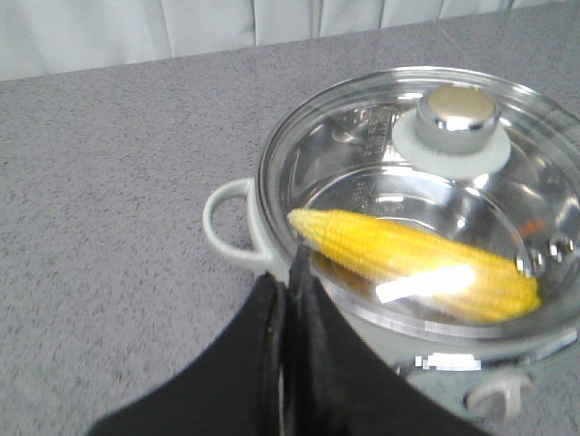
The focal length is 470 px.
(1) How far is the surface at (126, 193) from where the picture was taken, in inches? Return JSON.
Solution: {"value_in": 19.4}
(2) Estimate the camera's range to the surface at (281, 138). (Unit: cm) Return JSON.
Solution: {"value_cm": 34.7}
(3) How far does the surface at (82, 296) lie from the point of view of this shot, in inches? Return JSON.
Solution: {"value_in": 16.4}
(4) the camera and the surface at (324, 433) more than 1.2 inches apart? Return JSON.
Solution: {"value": true}
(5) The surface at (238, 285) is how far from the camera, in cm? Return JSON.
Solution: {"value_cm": 42.3}
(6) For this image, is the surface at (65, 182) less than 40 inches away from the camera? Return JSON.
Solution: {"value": true}
